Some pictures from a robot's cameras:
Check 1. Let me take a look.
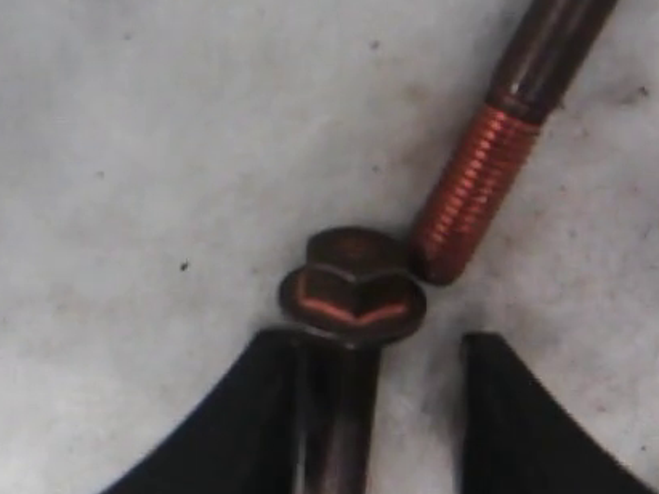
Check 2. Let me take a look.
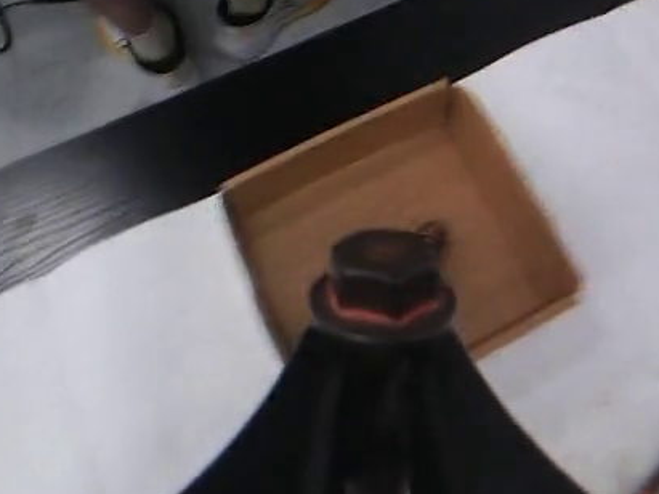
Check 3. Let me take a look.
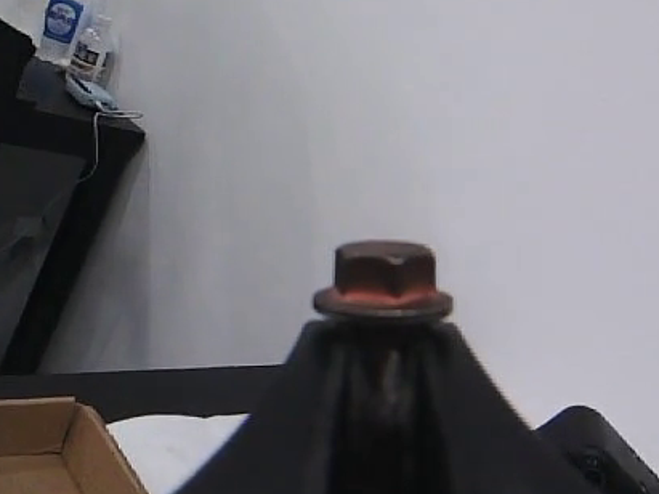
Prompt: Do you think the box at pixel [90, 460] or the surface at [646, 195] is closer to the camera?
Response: the box at pixel [90, 460]

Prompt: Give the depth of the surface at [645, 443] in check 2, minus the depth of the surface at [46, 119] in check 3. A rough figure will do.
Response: -86 cm

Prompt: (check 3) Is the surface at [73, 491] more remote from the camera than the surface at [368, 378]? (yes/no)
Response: yes

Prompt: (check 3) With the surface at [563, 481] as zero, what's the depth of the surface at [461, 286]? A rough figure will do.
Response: 84 cm

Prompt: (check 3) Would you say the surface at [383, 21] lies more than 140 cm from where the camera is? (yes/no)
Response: no

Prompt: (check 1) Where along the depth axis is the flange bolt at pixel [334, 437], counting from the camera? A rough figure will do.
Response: 12 cm

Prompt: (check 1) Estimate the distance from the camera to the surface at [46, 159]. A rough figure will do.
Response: 11 cm

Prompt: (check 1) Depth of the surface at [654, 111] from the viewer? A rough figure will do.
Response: 11 cm

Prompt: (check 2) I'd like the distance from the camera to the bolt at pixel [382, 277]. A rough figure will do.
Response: 10 cm

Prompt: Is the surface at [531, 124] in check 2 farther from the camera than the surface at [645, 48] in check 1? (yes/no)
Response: yes

